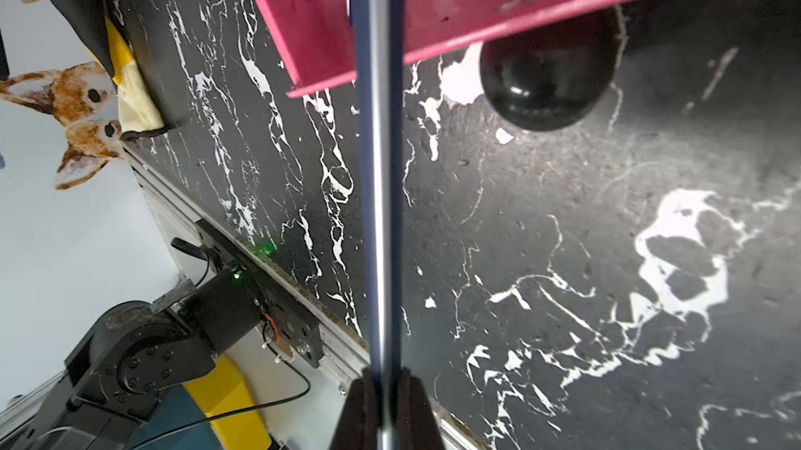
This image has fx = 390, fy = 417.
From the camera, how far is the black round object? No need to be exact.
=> approximately 9 centimeters
